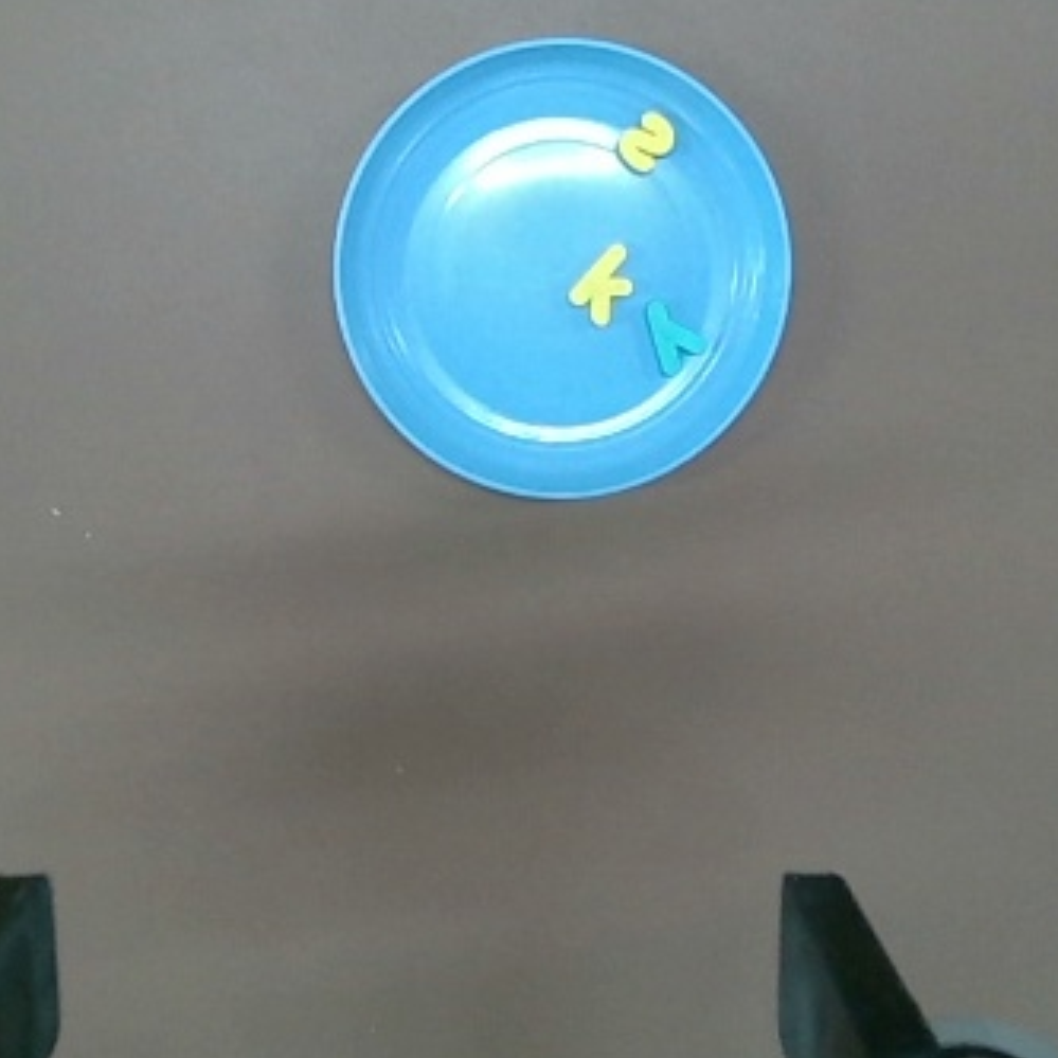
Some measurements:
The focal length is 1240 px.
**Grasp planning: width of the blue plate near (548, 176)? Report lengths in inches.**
Around 7.7 in across.

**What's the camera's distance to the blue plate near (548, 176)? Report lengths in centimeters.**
About 54.1 cm.

